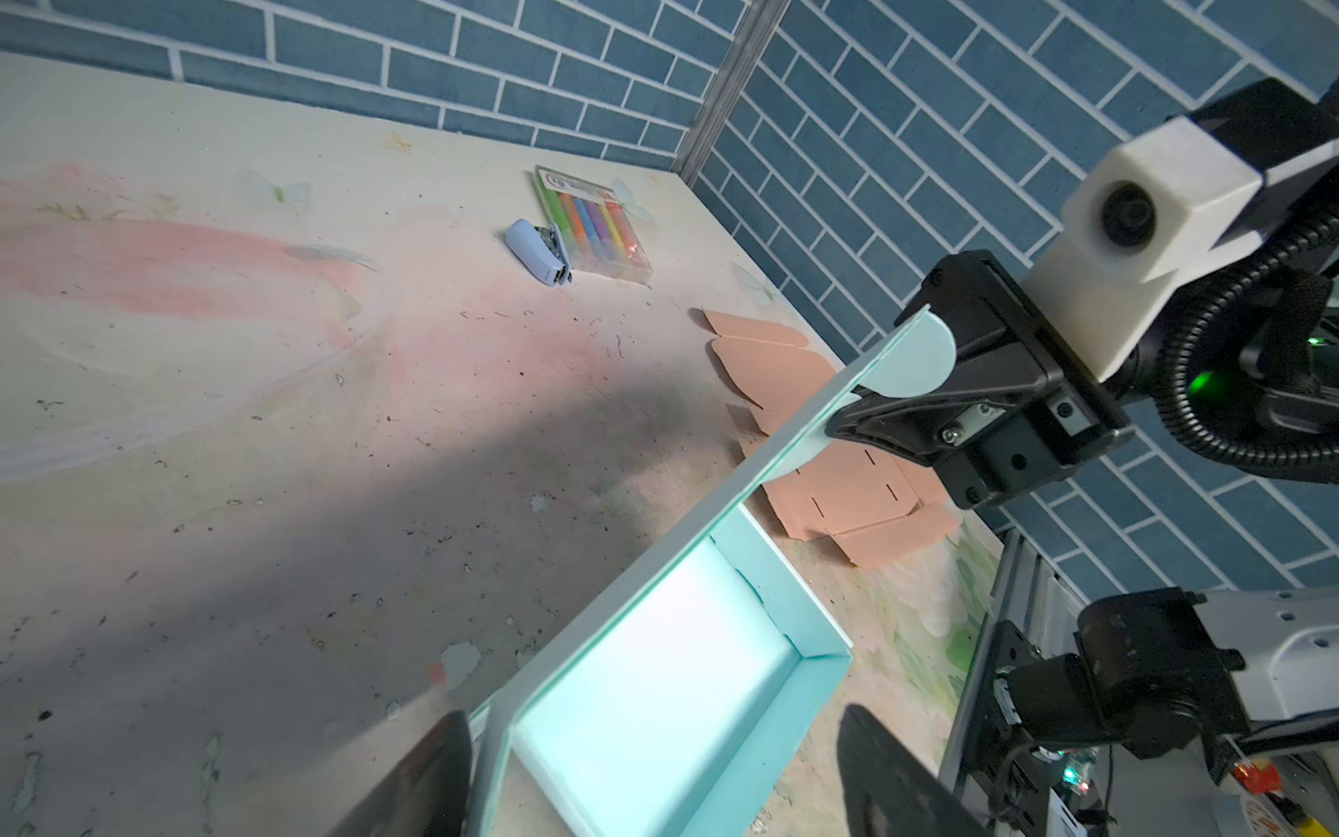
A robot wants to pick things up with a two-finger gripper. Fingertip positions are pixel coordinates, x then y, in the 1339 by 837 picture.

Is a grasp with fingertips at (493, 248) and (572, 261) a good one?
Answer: Yes

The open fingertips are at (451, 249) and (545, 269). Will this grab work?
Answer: No

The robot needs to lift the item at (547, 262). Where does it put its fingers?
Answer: [[493, 250], [578, 269]]

